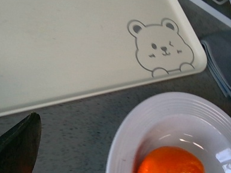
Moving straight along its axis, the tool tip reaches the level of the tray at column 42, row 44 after 8in.
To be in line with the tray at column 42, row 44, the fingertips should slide 4in to the left.
